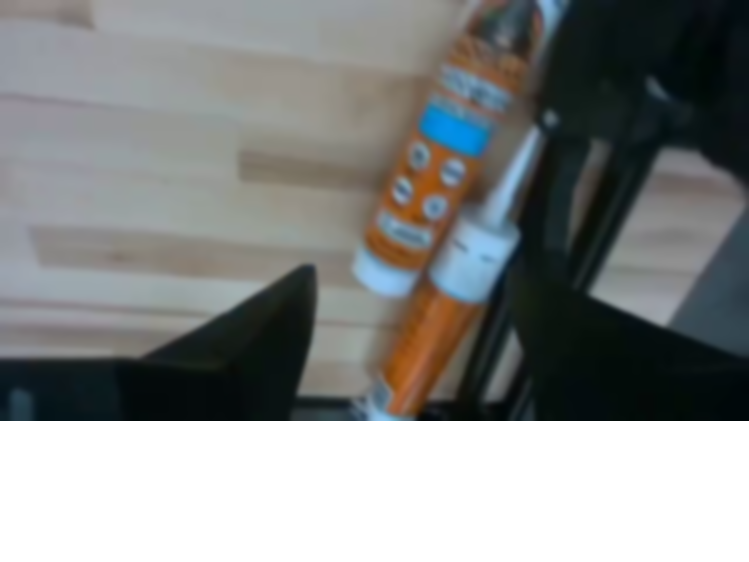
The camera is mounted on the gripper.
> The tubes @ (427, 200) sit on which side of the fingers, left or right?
right
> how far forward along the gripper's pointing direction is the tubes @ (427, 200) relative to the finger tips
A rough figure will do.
13 cm
